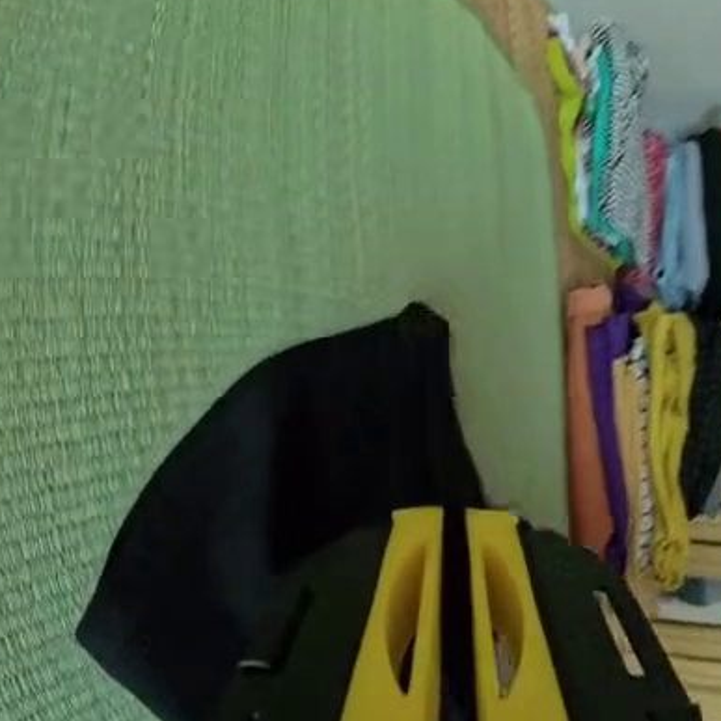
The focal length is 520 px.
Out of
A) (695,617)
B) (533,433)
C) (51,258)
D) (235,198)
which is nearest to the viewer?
(51,258)

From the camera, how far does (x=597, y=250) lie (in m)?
0.731

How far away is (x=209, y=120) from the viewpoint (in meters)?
0.201

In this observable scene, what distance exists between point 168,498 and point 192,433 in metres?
0.024

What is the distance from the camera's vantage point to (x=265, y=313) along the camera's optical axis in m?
0.215

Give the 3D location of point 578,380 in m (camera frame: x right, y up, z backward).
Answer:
(0.240, -0.014, -0.556)

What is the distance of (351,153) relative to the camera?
0.275 m

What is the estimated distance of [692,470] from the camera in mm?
771

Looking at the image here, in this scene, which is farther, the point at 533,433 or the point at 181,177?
the point at 533,433

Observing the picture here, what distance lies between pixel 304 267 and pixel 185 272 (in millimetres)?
64

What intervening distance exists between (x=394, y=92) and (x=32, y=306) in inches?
9.91

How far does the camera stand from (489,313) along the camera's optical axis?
41.0 cm

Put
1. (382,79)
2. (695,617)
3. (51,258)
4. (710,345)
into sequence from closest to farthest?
(51,258)
(382,79)
(710,345)
(695,617)

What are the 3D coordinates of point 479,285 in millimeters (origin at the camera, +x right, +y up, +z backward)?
(87, 58, -397)

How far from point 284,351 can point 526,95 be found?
48.0 centimetres

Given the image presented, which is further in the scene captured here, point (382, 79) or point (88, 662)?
point (382, 79)

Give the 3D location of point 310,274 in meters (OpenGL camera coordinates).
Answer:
(-0.023, 0.039, -0.240)

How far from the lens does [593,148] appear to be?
62.2 centimetres

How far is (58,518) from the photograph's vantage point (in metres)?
0.135

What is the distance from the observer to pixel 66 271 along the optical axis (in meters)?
0.150

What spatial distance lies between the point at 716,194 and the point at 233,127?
37.07 inches

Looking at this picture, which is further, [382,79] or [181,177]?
[382,79]

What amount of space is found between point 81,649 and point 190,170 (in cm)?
16.4
